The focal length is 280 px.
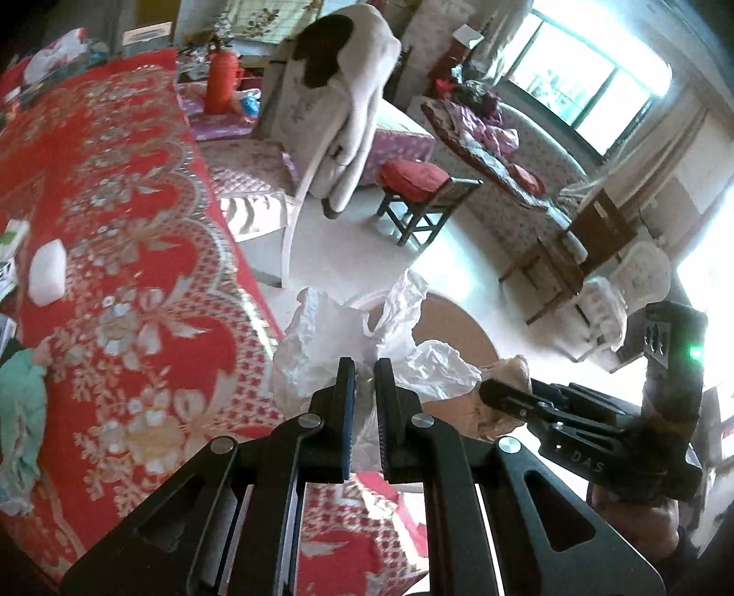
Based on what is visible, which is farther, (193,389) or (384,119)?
(384,119)

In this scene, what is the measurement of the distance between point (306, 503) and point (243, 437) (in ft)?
0.226

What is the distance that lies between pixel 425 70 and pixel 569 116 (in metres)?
1.669

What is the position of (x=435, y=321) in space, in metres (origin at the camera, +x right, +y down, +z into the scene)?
(0.107, 0.032, 0.410)

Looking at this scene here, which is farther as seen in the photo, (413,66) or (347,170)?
(413,66)

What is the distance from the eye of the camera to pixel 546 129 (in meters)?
2.107

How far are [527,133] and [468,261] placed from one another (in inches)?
63.70

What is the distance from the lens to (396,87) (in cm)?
251.1

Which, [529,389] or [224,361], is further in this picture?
[224,361]

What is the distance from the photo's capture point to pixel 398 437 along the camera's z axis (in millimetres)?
74

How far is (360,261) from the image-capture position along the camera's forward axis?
1.350 m

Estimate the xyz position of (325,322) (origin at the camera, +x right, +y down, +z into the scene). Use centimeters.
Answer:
(-1.9, 1.2, 14.2)

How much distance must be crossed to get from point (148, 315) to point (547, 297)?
7.510 feet

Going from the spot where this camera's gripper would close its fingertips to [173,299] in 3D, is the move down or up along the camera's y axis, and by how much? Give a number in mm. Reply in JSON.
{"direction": "up", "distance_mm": 35}

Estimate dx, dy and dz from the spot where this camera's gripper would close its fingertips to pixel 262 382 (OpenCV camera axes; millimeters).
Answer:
(-79, 30, 76)

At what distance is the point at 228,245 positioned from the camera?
26.9 centimetres

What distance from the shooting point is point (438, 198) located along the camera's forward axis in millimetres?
1242

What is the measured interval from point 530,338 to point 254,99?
76.77 inches

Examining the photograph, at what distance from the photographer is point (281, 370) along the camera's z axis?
0.432 ft

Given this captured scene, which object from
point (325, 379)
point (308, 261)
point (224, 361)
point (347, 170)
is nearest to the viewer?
point (325, 379)

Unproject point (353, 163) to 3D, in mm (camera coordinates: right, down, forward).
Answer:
(-23, -354, 676)

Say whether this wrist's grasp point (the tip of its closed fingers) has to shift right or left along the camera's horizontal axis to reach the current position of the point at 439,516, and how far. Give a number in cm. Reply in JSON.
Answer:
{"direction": "right", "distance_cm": 1.6}

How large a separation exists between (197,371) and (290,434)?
0.164 m

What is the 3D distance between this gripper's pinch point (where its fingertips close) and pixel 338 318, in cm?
3.1

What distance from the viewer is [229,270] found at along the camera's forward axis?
0.249m

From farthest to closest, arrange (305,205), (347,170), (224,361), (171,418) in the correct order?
1. (305,205)
2. (347,170)
3. (224,361)
4. (171,418)

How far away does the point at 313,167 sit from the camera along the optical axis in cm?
69.9
